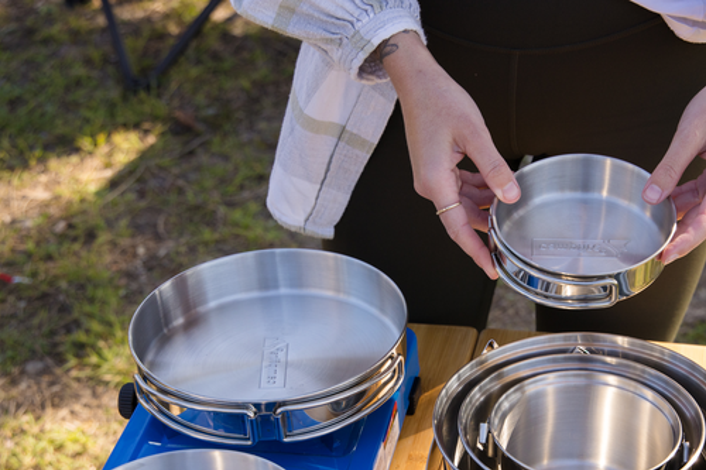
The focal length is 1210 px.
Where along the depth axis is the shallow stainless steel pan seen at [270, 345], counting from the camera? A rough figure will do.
0.98 metres
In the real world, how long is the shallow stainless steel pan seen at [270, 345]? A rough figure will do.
0.22 metres
